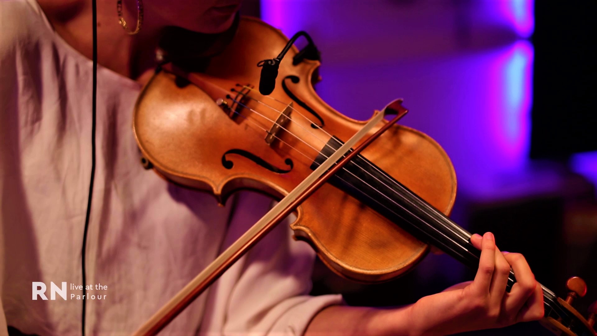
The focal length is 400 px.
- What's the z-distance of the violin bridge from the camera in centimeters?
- approx. 41.3cm
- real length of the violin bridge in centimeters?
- approx. 4.9cm
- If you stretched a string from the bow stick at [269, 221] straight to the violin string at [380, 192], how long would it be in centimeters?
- approx. 10.8cm
